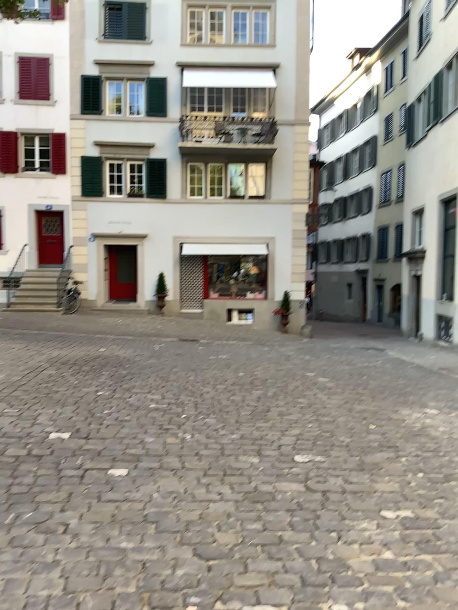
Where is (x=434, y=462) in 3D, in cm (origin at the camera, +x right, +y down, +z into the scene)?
(154, 123, 380)

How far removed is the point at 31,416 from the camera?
4422mm

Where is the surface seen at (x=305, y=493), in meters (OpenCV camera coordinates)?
(0.49, 1.23, 3.20)

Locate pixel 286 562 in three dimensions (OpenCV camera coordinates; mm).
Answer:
(275, 1248, 2398)

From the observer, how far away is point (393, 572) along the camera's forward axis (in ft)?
7.71

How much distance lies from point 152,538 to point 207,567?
13.5 inches

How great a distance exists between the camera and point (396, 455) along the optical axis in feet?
12.9

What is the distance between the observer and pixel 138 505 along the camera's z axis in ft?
9.45

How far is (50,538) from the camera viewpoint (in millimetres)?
2455

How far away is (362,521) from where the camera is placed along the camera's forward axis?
2.84m

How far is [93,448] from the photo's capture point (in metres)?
3.80

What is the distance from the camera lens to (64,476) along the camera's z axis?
3229 mm

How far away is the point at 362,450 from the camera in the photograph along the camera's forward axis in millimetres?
4023

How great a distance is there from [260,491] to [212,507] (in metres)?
0.40
